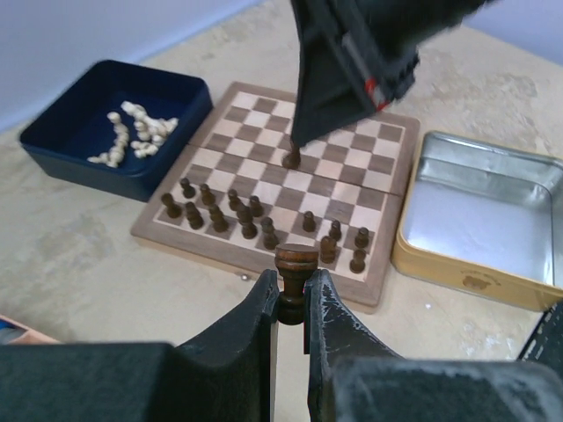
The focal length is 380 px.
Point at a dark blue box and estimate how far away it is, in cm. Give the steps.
Location: (69, 134)
Endpoints: (73, 182), (153, 68)
Apparent size = sqrt((153 - 73)**2 + (182 - 68)**2) = 139 px
Actual size ~ 19.6 cm
Depth = focal length * actual size / apparent size = 380 * 19.6 / 139 = 53.6 cm
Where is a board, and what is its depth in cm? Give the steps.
Location: (347, 184)
Endpoints: (177, 158), (398, 214)
Apparent size = sqrt((398 - 177)**2 + (214 - 158)**2) = 228 px
Actual size ~ 28.7 cm
Depth = focal length * actual size / apparent size = 380 * 28.7 / 228 = 47.8 cm
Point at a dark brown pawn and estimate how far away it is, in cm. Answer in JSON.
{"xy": [173, 210], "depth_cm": 42.8}
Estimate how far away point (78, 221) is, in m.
0.46
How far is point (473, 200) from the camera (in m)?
0.48
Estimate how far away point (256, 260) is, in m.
0.41
